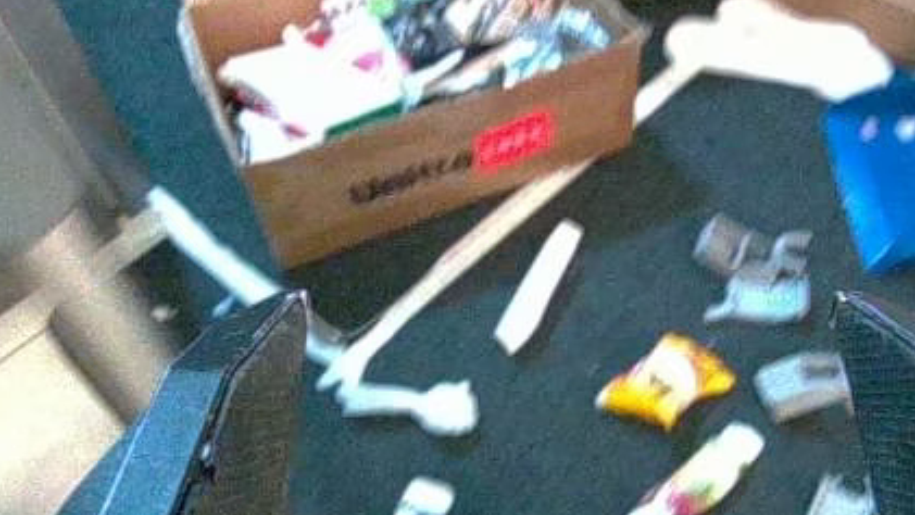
- which farther the open cardboard box vs the small bottle-like packet: the open cardboard box
- depth reading for the yellow wrapper: 34 inches
- length estimate for the yellow wrapper: 4 inches
- the white strip to the open cardboard box dist: 8 inches
